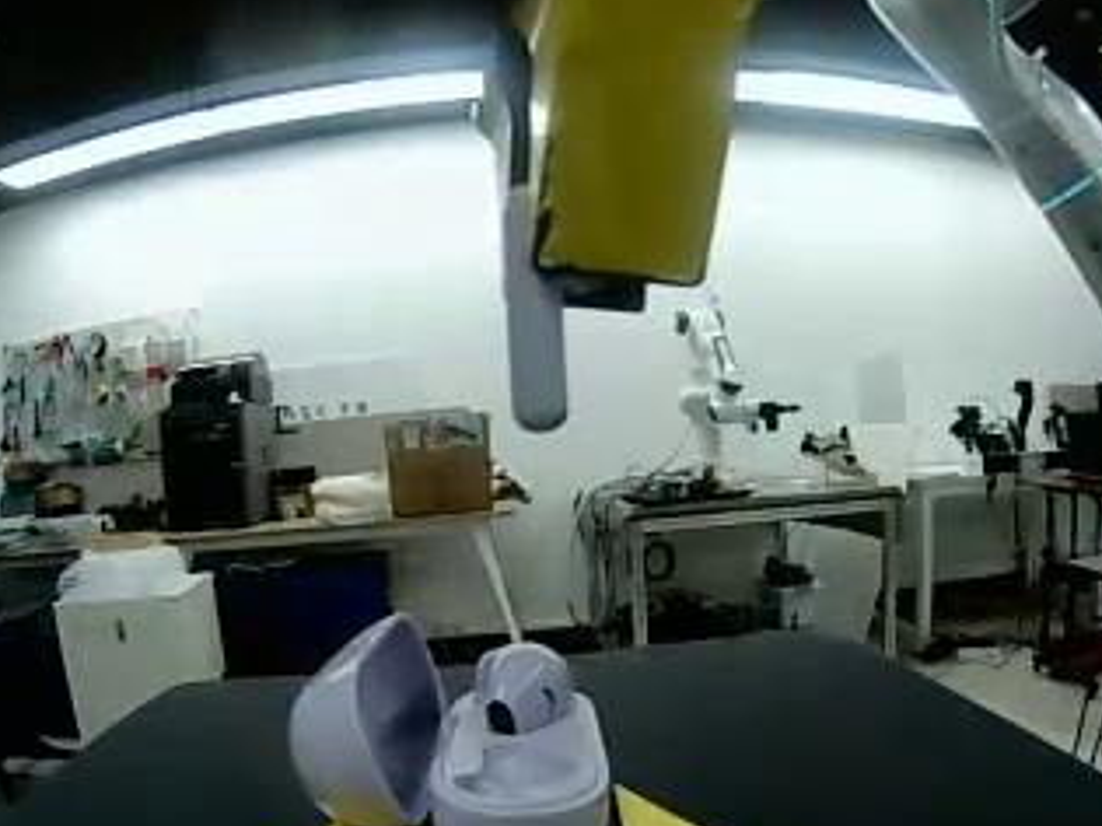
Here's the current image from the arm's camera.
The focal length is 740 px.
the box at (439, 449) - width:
1.1 ft
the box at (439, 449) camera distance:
8.2 ft
